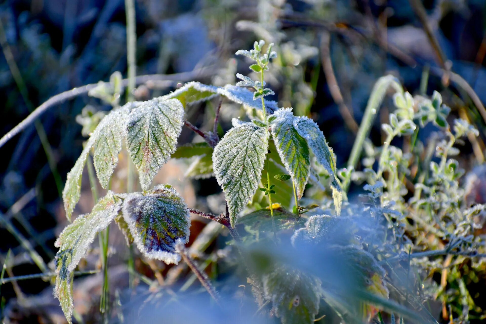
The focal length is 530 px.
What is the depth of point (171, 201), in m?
0.240
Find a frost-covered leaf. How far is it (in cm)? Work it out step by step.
Pixel: (102, 155)
Edge pixels: (66, 216), (134, 101)
Apparent size = √((134 - 66)² + (216 - 101)²) = 134 px
Actual size ≈ 6.1 cm
Distance = focal length × actual size / apparent size = 530 × 6.1 / 134 = 24.1 cm
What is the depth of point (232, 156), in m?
0.227
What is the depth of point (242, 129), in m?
0.237
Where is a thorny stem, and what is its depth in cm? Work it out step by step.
Pixel: (199, 274)
Edge pixels: (179, 246), (220, 305)
Apparent size = √((220 - 179)² + (305 - 246)²) = 72 px
Actual size ≈ 3.3 cm
Distance = focal length × actual size / apparent size = 530 × 3.3 / 72 = 24.3 cm
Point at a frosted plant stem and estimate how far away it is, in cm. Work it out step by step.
Pixel: (266, 136)
Edge pixels: (261, 69), (274, 227)
Apparent size = √((274 - 261)² + (227 - 69)²) = 159 px
Actual size ≈ 7.1 cm
Distance = focal length × actual size / apparent size = 530 × 7.1 / 159 = 23.7 cm
